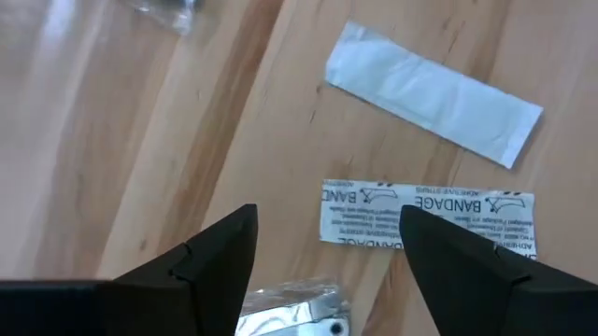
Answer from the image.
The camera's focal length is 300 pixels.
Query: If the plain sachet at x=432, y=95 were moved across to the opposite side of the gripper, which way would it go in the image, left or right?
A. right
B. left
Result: B. left
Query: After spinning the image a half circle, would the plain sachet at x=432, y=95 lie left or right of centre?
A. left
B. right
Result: A. left
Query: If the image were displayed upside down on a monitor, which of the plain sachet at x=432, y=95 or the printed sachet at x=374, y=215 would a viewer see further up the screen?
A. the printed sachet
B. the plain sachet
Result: A. the printed sachet
